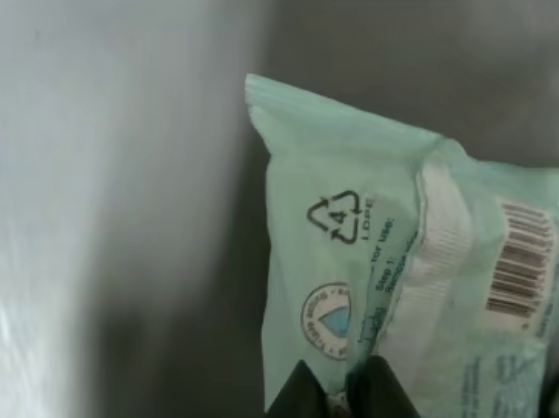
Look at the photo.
What's the depth to the spot at pixel (475,331) (cm)? I'd estimate 10.0 cm.
What depth would a depth sensor at the camera report for the spot at pixel (508,16) (cm)? Its depth is about 12.1 cm.
The spot at pixel (42,242) — depth (cm)? I'd say 10.1 cm.
Find the depth of the spot at pixel (102,39). I need it in cm. About 10.4 cm from the camera.
For the log: distance between the spot at pixel (508,16) and the spot at pixel (66,85) (cm)? It's about 10.4 cm.
Checking: how far is the spot at pixel (210,82) from my camera right now (cm)? I'd say 10.8 cm.
Give me the depth of the spot at pixel (234,199). I need it in cm. 10.9 cm from the camera.
